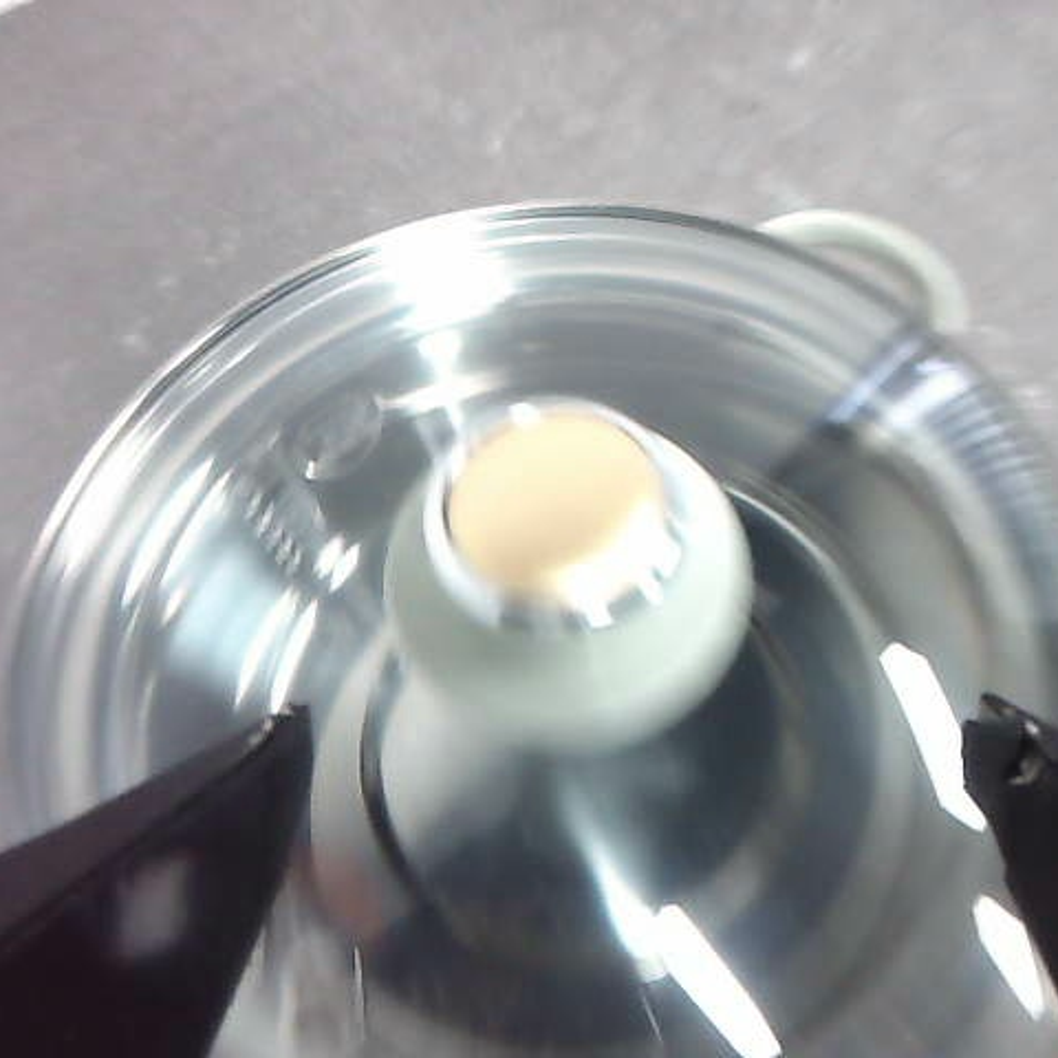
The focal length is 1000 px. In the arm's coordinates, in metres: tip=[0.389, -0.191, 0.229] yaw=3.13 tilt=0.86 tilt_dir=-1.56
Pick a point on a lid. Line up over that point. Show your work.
Lid: at (499, 439)
Spot straight below the gripper: (665, 940)
Offset right in the image ≈ -0.027 m
Offset up in the image ≈ 0.064 m
Image right, in the arm's axes = (cos(yaw), sin(yaw)) = (cos(3.13), sin(3.13)) = (-1.000, 0.012)
Image up, in the arm's axes = (-sin(yaw), cos(yaw)) = (-0.012, -1.000)
Move = offset right × image right + offset up × image up = -0.027 × (-1.000, 0.012) + 0.064 × (-0.012, -1.000) = (0.026, -0.064) m
Target = tip + move = (0.389, -0.191) + (0.026, -0.064) = (0.415, -0.255) m
Length of the move = √(0.026² + (-0.064)²) = 0.069 m
Already lined up (within 0.02 m)? 0.069 ≥ 0.02, so no
